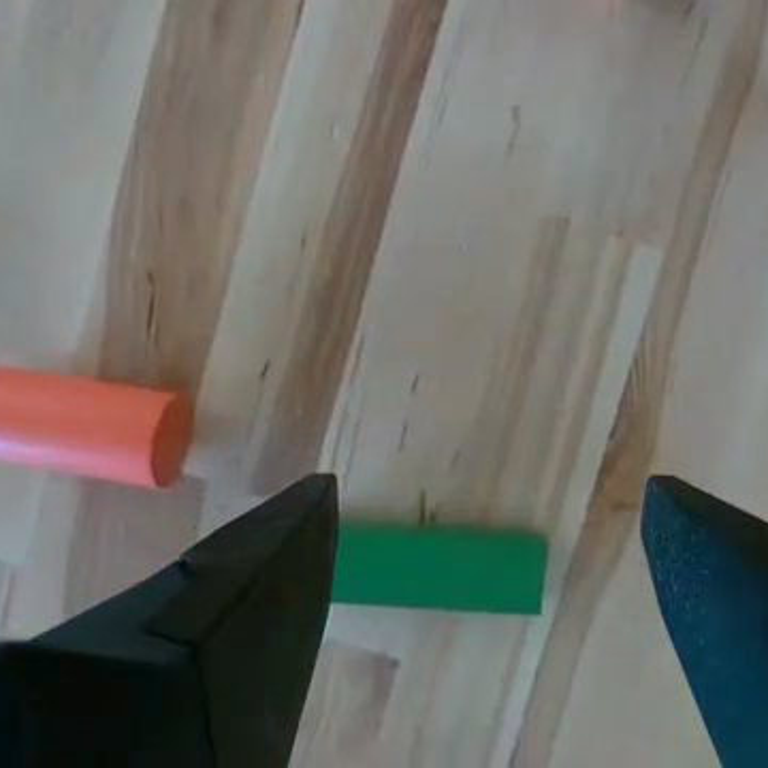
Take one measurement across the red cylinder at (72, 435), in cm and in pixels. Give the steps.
Actual size ≈ 2.9 cm
Opposite edges: (67, 472), (81, 377)
Size in the image = √((81 − 67)² + (472 − 377)²) = 96 px
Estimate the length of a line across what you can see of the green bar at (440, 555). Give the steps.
Actual size ≈ 2.5 cm
Opposite edges: (437, 609), (443, 526)
Size in the image = √((443 − 437)² + (609 − 526)²) = 83 px
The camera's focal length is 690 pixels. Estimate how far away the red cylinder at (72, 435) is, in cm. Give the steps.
Depth = focal length × actual size ÷ size in the image = 690 × 2.9 ÷ 96 = 20.8 cm
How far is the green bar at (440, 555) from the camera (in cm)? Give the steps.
Depth = focal length × actual size ÷ size in the image = 690 × 2.5 ÷ 83 = 20.8 cm
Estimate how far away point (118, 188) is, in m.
0.23
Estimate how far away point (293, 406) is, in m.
0.23
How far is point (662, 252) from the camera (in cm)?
21.9
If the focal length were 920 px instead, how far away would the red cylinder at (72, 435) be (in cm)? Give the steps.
Depth = focal length × actual size ÷ size in the image = 920 × 2.9 ÷ 96 = 27.8 cm
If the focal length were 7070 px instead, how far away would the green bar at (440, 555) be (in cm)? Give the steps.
Depth = focal length × actual size ÷ size in the image = 7070 × 2.5 ÷ 83 = 213.0 cm
